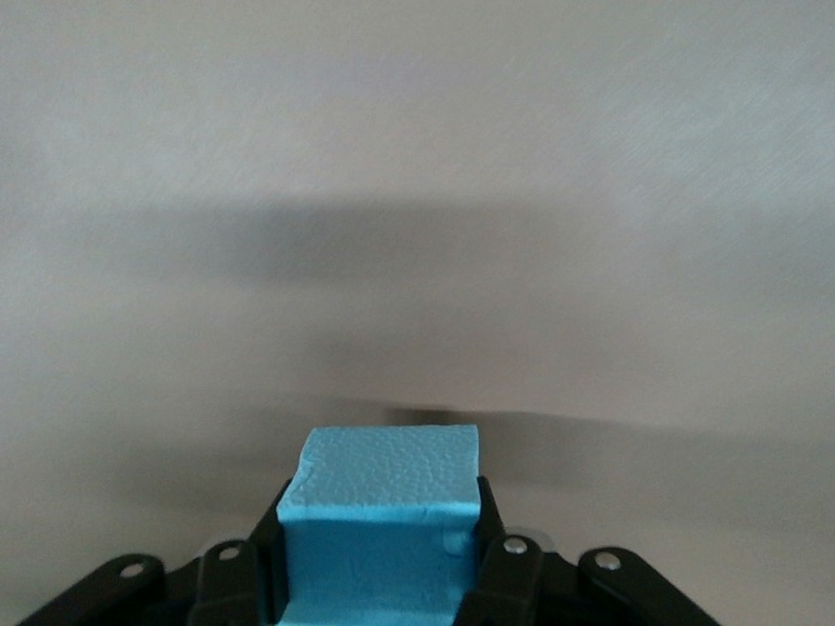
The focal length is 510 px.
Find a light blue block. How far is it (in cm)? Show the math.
Location: (381, 502)
Edges: (283, 525), (474, 525)
Size in the image = 474 - 283 = 191 px
Physical size ≈ 4.6 cm
Depth = focal length * physical size / size in the image = 510 * 4.6 / 191 = 12.3 cm
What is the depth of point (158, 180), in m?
0.201
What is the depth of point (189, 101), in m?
0.190
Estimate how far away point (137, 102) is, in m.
0.195
